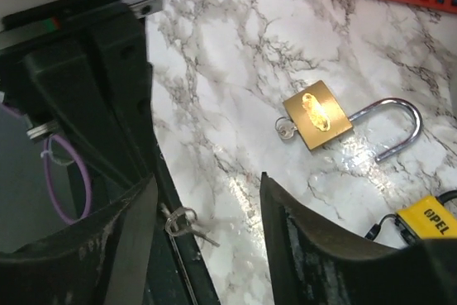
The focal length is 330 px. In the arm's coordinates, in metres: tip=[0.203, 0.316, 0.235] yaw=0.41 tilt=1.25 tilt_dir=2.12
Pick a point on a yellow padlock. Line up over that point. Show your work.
Yellow padlock: pixel (436, 214)
Spot straight below the gripper: (301, 226)
Gap right in the image ≈ 0.120 m
Gap up in the image ≈ 0.000 m
Image right, in the arm's axes = (cos(yaw), sin(yaw)) = (cos(0.41), sin(0.41)) = (0.917, 0.399)
Image up, in the arm's axes = (-sin(yaw), cos(yaw)) = (-0.399, 0.917)
Move = gap right × image right + gap up × image up = 0.120 × (0.917, 0.399) + 0.000 × (-0.399, 0.917) = (0.110, 0.048) m
New position = tip + move = (0.203, 0.316) + (0.110, 0.048) = (0.313, 0.364) m
Length of the move = √(0.110² + 0.048²) = 0.120 m
Lined up already (within 0.02 m)? 0.120 ≥ 0.02, so no
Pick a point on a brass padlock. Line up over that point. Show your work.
Brass padlock: pixel (316, 119)
Spot straight below the gripper: (301, 226)
Gap right in the image ≈ 0.030 m
Gap up in the image ≈ 0.108 m
Image right, in the arm's axes = (cos(yaw), sin(yaw)) = (cos(0.41), sin(0.41)) = (0.917, 0.399)
Image up, in the arm's axes = (-sin(yaw), cos(yaw)) = (-0.399, 0.917)
Move = gap right × image right + gap up × image up = 0.030 × (0.917, 0.399) + 0.108 × (-0.399, 0.917) = (-0.016, 0.111) m
New position = tip + move = (0.203, 0.316) + (-0.016, 0.111) = (0.187, 0.427) m
Length of the move = √((-0.016)² + 0.111²) = 0.112 m
Lined up already (within 0.02 m)? 0.112 ≥ 0.02, so no
